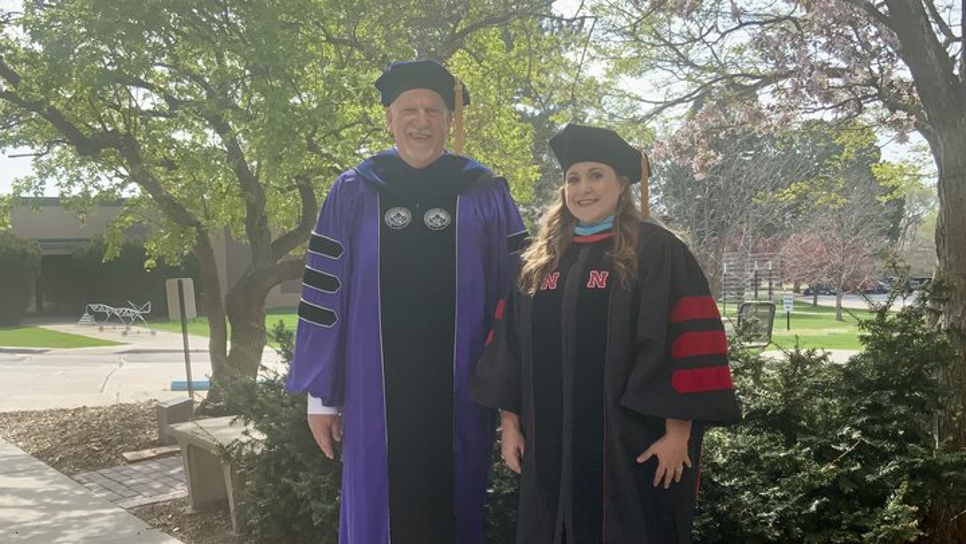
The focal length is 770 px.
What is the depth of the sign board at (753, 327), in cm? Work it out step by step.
Edge pixels: (756, 300), (756, 347)
Actual span ≈ 26.7 cm
Apparent span = 347 - 300 = 47 px
Distance from the camera = focal length · actual span / apparent span = 770 · 26.7 / 47 = 437.4 cm
